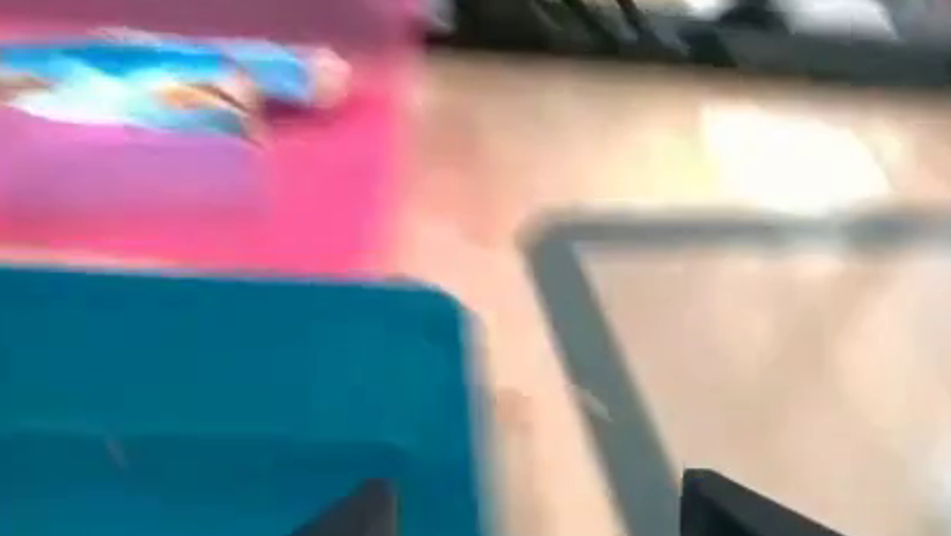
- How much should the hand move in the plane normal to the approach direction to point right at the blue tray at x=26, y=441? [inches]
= left: 6.4 and down: 2.3
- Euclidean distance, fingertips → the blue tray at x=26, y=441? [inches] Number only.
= 8.6
